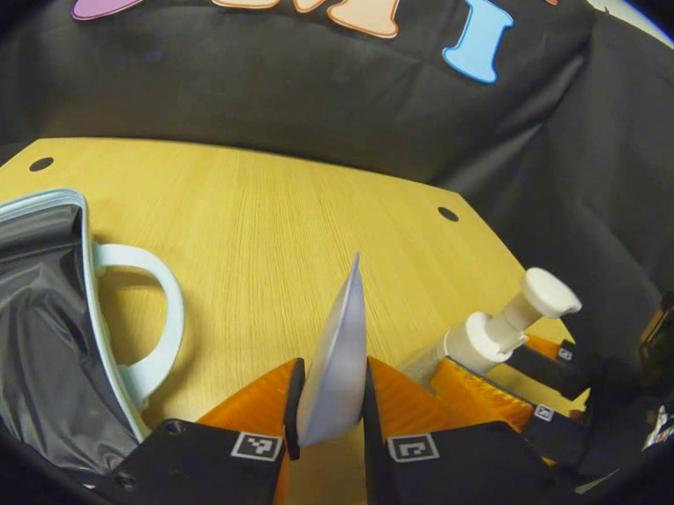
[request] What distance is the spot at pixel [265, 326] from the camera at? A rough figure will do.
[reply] Roughly 25 cm
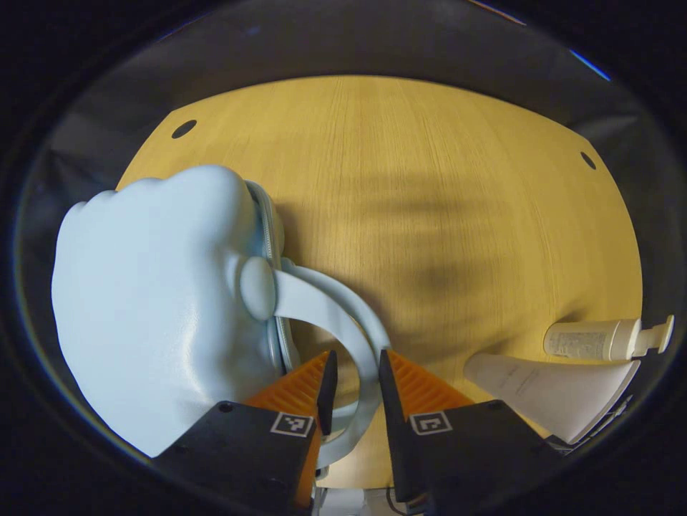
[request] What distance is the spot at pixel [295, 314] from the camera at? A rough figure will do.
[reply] Roughly 12 cm
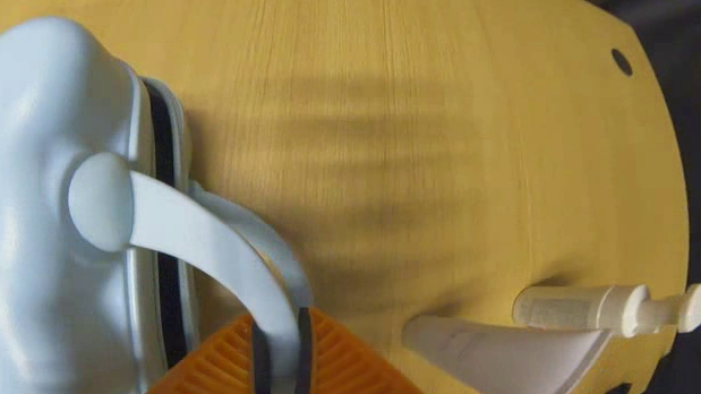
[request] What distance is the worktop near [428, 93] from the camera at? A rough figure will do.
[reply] Roughly 30 cm
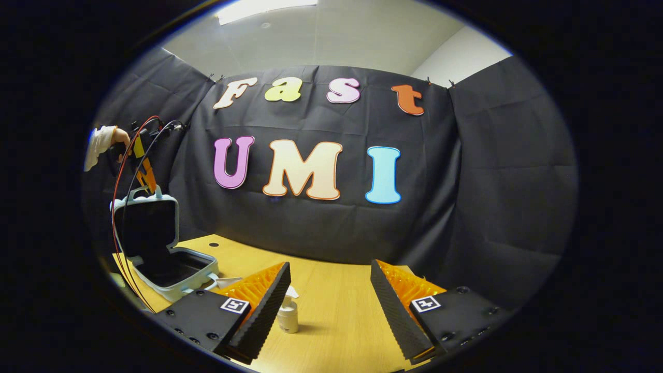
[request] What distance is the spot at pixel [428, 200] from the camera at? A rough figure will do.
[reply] Roughly 76 cm
